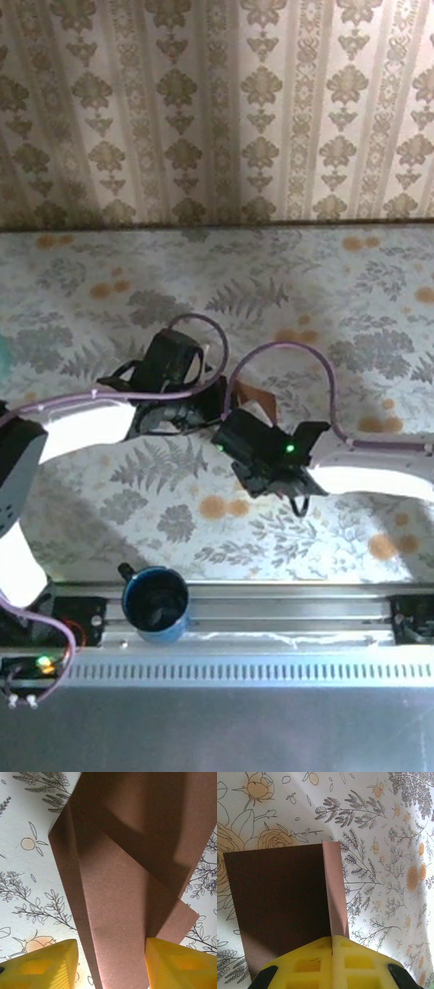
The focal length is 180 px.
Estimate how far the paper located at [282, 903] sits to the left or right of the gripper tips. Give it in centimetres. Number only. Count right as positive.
-3.4
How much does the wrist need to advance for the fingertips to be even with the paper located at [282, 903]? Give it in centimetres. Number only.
3.4
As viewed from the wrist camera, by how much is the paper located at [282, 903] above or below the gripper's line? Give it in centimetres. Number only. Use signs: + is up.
0.4
